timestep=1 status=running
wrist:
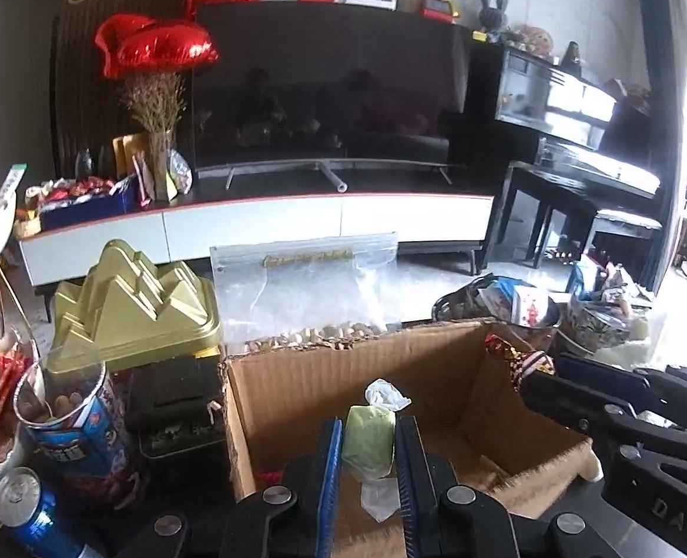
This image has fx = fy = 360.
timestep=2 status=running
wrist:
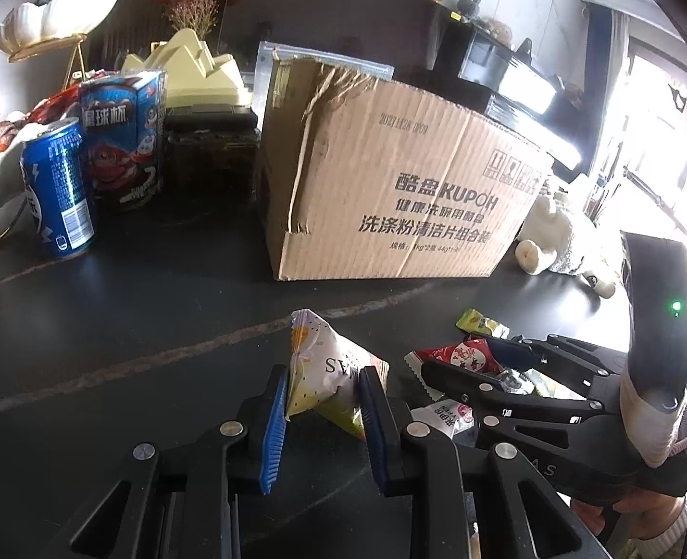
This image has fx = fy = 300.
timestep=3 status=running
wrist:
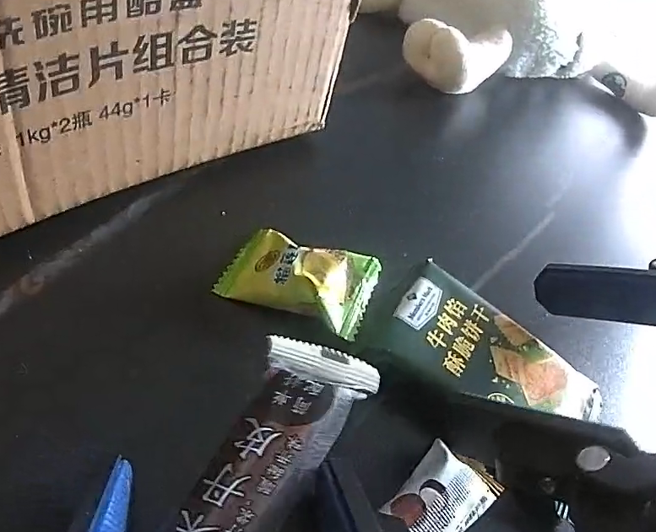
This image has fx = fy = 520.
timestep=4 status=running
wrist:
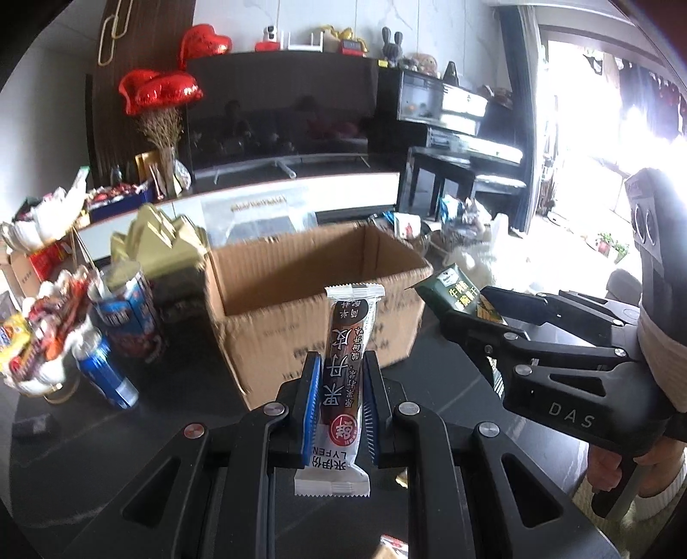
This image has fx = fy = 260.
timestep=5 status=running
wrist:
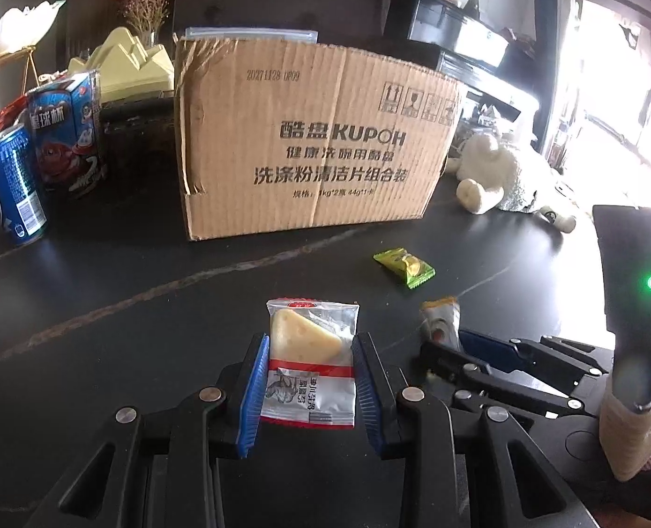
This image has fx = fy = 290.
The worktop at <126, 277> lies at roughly 17.3 cm from the camera.
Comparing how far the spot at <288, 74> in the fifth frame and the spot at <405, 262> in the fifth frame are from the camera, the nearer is the spot at <288, 74> in the fifth frame.
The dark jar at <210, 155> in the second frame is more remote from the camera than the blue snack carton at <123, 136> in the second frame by 7.1 cm.
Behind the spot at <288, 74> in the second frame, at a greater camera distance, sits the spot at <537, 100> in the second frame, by 129.8 cm.
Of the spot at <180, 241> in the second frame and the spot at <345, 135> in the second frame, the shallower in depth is the spot at <345, 135> in the second frame.
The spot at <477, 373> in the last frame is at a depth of 12.0 cm.
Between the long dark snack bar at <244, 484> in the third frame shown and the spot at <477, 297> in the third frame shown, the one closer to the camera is the long dark snack bar at <244, 484> in the third frame shown.
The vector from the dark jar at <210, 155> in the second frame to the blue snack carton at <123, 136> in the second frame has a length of 9.3 cm.
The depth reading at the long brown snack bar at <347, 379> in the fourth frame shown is 11.1 cm.
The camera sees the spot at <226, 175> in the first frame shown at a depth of 139.7 cm.
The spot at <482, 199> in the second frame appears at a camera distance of 21.1 cm.
